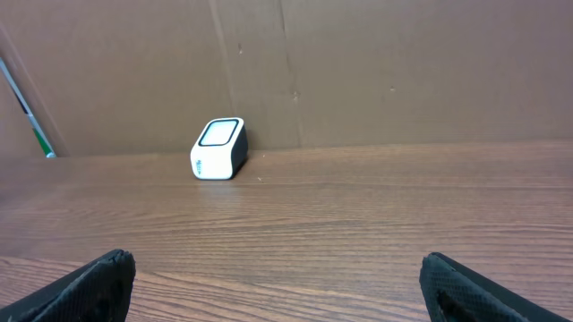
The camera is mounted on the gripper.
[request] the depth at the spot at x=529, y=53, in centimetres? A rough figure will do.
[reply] Around 47 cm.
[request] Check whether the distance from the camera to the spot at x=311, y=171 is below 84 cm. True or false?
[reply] True.
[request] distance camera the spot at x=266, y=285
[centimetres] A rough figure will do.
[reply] Around 32 cm.
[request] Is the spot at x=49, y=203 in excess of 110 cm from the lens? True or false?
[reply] False.
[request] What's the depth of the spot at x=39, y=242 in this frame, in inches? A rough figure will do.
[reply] Around 19 in.
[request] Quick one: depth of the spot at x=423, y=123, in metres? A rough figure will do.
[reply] Around 0.56 m.
